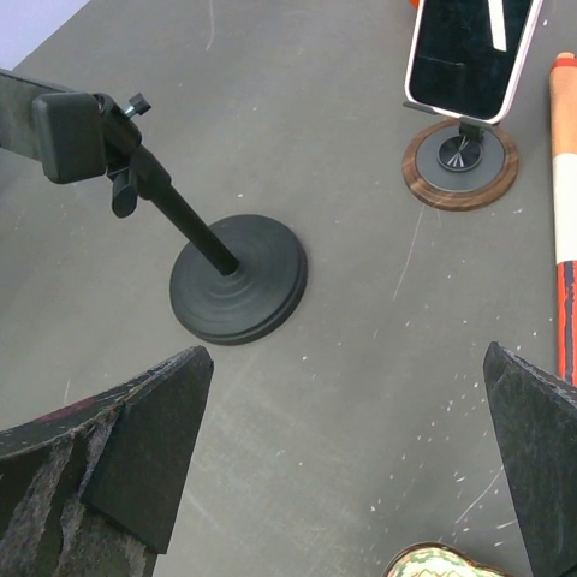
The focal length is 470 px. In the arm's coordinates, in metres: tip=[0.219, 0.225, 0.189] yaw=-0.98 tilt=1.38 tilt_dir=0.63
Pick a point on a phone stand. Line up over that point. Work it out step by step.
Phone stand: pixel (459, 167)
Going straight down, the gripper lands at: (401, 455)
Error right in the picture ≈ 0.059 m
Error up in the picture ≈ 0.216 m
Picture right, in the arm's axes = (cos(yaw), sin(yaw)) = (cos(-0.98), sin(-0.98)) = (0.557, -0.830)
Picture up, in the arm's axes = (-sin(yaw), cos(yaw)) = (0.830, 0.557)
Move = error right * picture right + error up * picture up = 0.059 * (0.557, -0.830) + 0.216 * (0.830, 0.557) = (0.212, 0.071) m
New position = tip + move = (0.219, 0.225) + (0.212, 0.071) = (0.431, 0.296) m
Length of the move = sqrt(0.212^2 + 0.071^2) = 0.224 m
Already lined up (within 0.02 m)? 0.224 >= 0.02, so no
